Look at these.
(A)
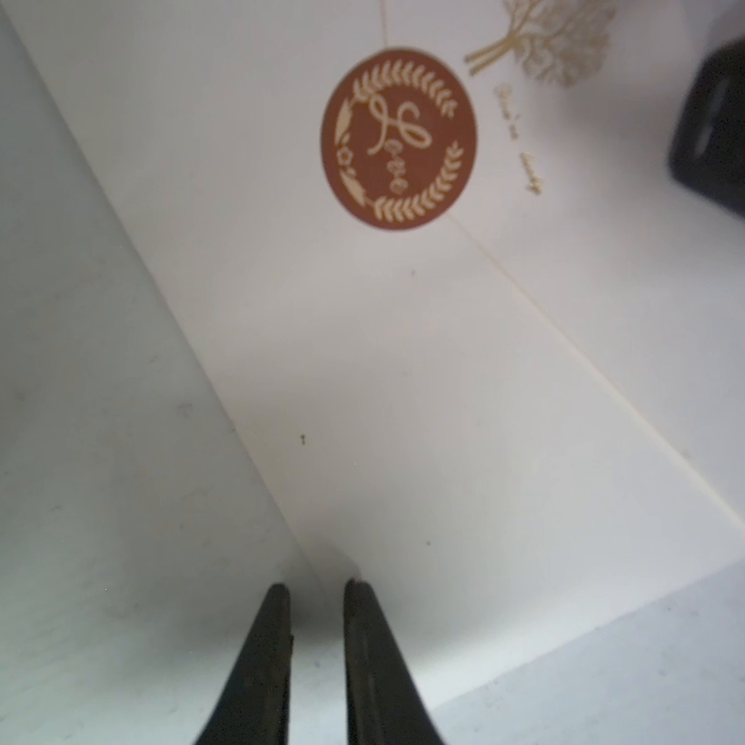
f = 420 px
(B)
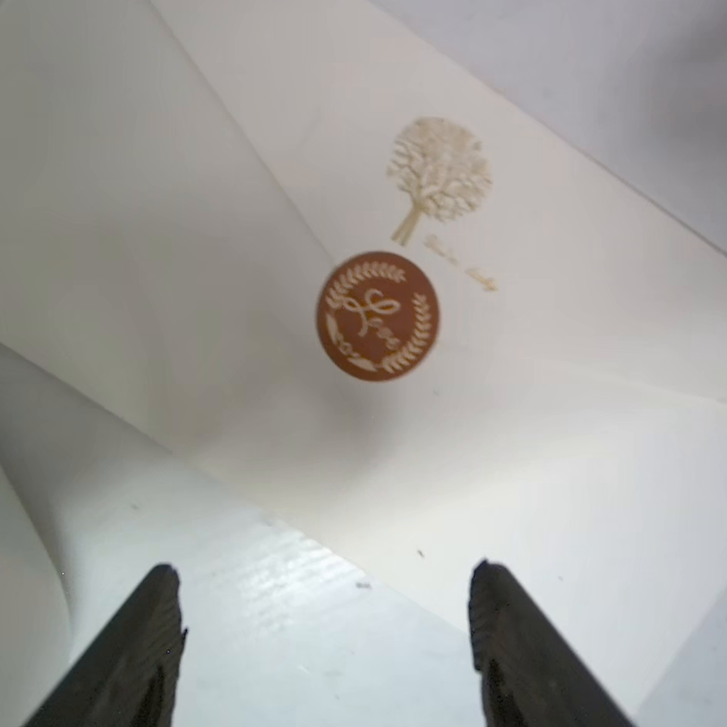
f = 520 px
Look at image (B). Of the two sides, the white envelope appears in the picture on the left.
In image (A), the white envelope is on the right.
